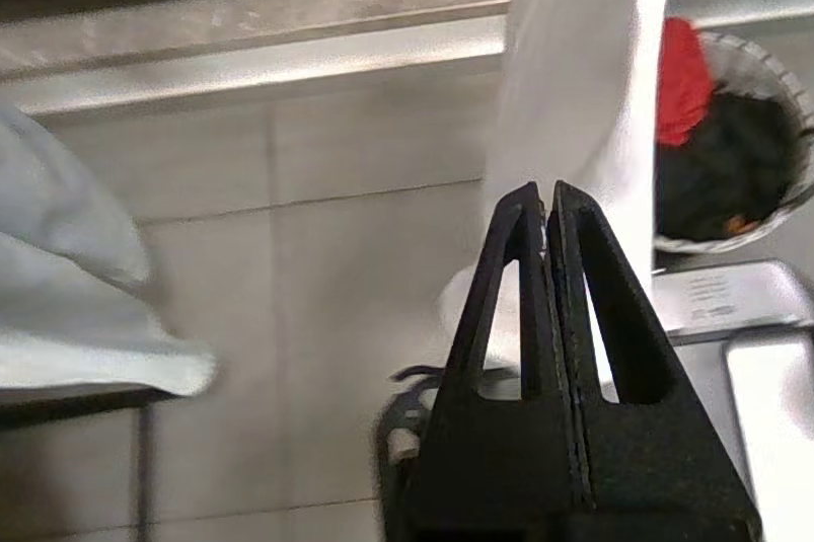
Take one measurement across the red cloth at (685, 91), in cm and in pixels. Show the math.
Physical size ≈ 18.3 cm
Opposite edges: (683, 142), (690, 21)
Size in pixels = sqrt((690 - 683)^2 + (142 - 21)^2) = 121 px
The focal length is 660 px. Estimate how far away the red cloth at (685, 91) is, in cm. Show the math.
Depth = focal length * physical size / size in pixels = 660 * 18.3 / 121 = 99.8 cm
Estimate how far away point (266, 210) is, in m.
1.370
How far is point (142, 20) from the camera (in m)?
1.189
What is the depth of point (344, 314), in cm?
129.6
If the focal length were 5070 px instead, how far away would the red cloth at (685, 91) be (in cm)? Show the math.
Depth = focal length * physical size / size in pixels = 5070 * 18.3 / 121 = 766.8 cm
